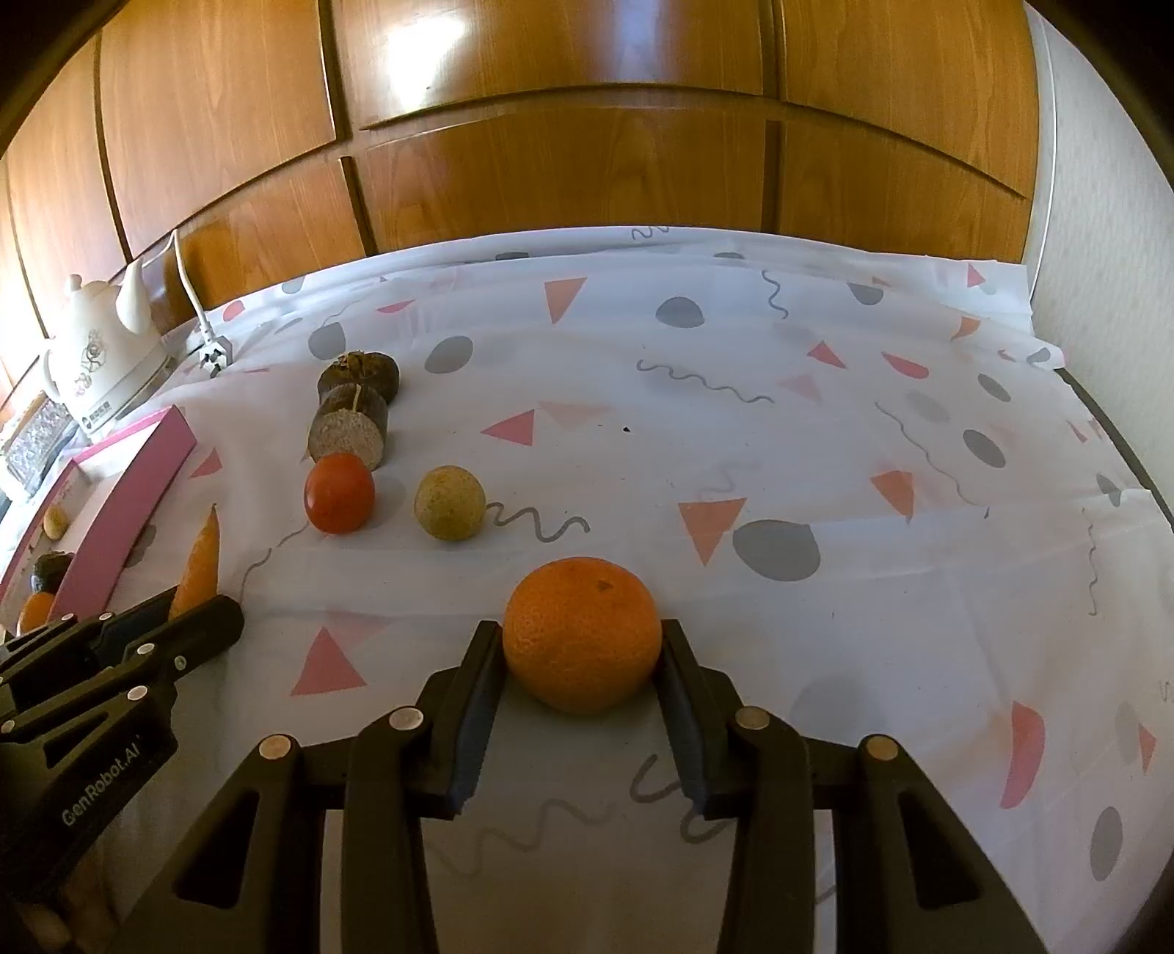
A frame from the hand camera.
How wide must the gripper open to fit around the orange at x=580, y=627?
roughly 3.7 centimeters
